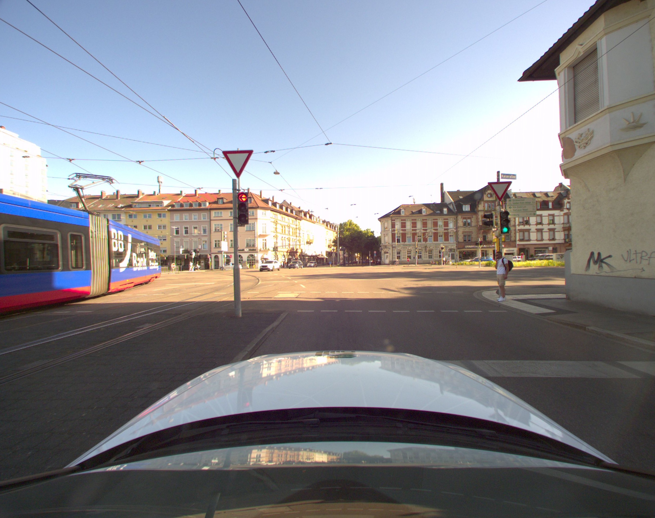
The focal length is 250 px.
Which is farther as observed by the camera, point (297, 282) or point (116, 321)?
point (297, 282)

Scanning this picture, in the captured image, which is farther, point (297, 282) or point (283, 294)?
point (297, 282)

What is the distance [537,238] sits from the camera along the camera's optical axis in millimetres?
56867

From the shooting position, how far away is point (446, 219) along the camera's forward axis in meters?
57.4

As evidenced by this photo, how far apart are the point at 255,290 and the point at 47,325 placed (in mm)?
6469

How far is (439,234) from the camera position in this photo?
57.5m

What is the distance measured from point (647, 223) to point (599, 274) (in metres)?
1.62

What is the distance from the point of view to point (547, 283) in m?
12.9

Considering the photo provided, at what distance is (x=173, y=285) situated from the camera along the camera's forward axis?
15185mm

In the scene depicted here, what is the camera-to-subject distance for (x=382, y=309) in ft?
23.6

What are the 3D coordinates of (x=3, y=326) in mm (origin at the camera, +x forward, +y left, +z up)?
(5657, 7583, -1579)

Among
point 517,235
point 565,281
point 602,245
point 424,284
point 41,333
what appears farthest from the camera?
point 517,235

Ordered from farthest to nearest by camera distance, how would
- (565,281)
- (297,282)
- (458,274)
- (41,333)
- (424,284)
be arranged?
(458,274) > (297,282) > (424,284) > (565,281) > (41,333)

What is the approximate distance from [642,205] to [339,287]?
1016 cm

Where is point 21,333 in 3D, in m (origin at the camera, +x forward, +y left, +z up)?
(5.02, 6.35, -1.54)

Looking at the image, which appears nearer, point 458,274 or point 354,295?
point 354,295

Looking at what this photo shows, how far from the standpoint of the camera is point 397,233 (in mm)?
57503

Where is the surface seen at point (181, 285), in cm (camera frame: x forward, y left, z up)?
(1462, 896, -166)

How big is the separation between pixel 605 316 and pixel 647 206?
2698mm

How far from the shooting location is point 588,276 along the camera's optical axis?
7016 millimetres

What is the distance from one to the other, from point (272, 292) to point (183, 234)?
5833 cm

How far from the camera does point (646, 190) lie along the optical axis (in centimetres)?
569

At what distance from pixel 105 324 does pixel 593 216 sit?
13.0 meters
